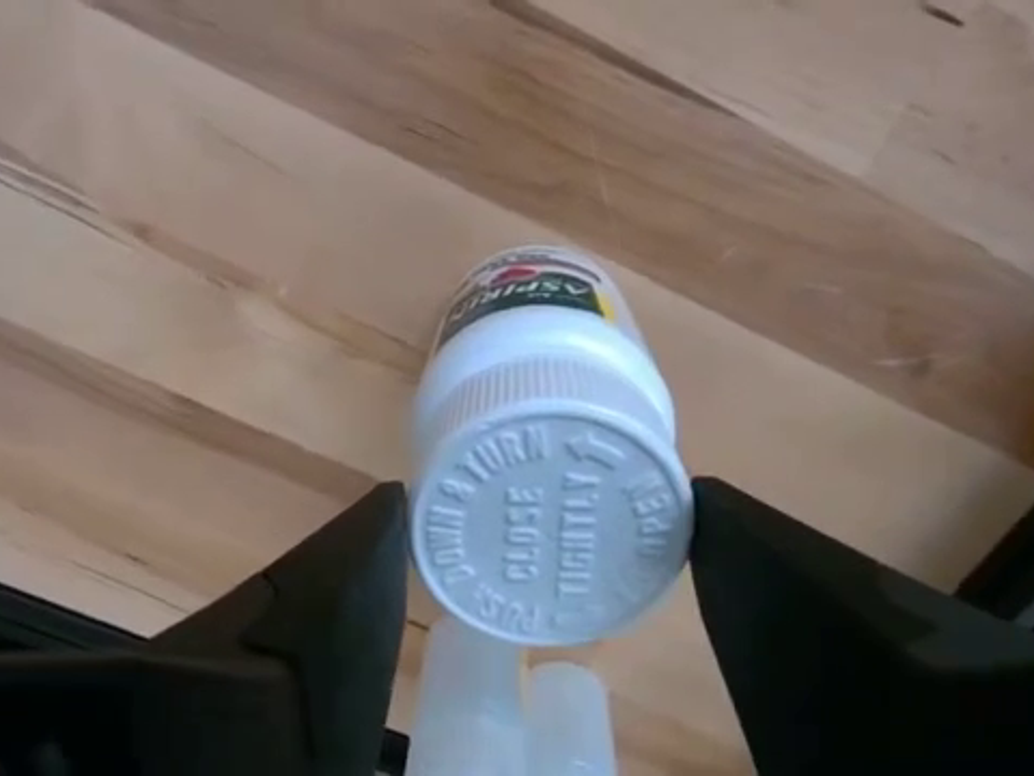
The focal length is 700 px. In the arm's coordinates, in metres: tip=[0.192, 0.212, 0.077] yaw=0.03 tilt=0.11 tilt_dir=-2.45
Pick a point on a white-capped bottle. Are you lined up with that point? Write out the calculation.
White-capped bottle: at (546, 507)
Going straight down, the gripper lands at: (558, 507)
Gap right in the picture: about -0.002 m
Gap up in the picture: about 0.005 m
Picture right, in the arm's axes = (cos(yaw), sin(yaw)) = (cos(0.03), sin(0.03)) = (1.000, 0.030)
Picture up, in the arm's axes = (-sin(yaw), cos(yaw)) = (-0.030, 1.000)
Move = gap right * picture right + gap up * picture up = -0.002 * (1.000, 0.030) + 0.005 * (-0.030, 1.000) = (-0.002, 0.005) m
Target = tip + move = (0.192, 0.212) + (-0.002, 0.005) = (0.190, 0.217) m
Length of the move = sqrt((-0.002)^2 + 0.005^2) = 0.005 m
Lined up (within 0.02 m)? 0.005 < 0.02, so yes
